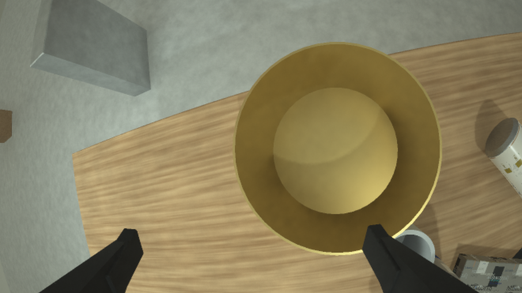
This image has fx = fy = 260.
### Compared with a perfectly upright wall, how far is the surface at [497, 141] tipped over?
~0°

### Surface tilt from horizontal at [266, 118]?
~85°

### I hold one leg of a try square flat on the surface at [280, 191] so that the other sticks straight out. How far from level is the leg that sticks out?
~9°

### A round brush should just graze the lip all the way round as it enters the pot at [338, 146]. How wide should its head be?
~14.8 centimeters

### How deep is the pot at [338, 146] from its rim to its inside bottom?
~9.4 centimeters

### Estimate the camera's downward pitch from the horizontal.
~74°

